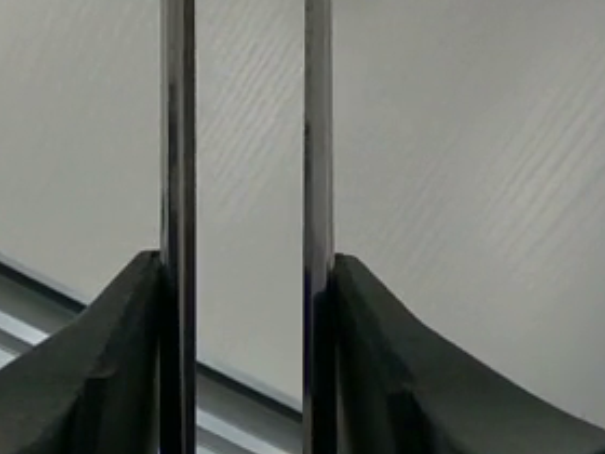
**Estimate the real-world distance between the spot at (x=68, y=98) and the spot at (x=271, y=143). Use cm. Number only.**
7.9

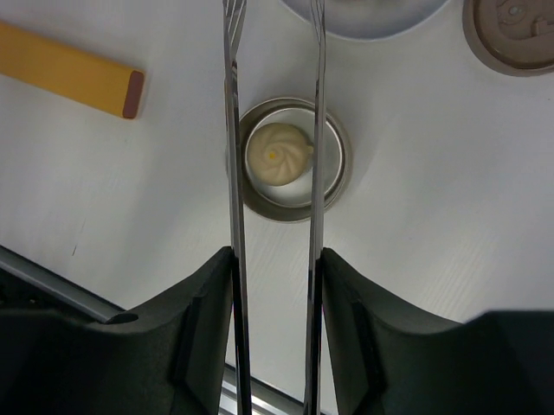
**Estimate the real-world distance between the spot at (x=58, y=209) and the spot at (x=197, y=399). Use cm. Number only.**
40.9

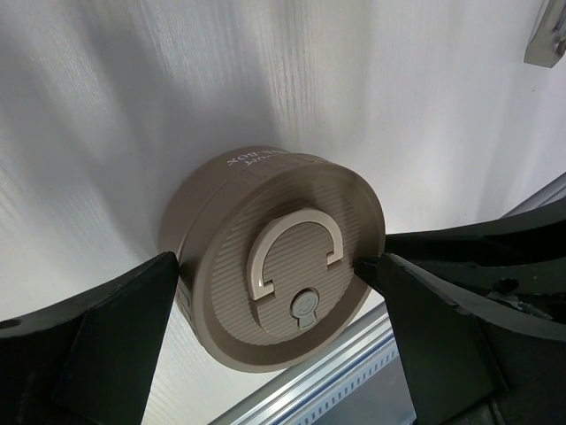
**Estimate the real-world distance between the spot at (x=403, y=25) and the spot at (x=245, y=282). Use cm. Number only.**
19.6

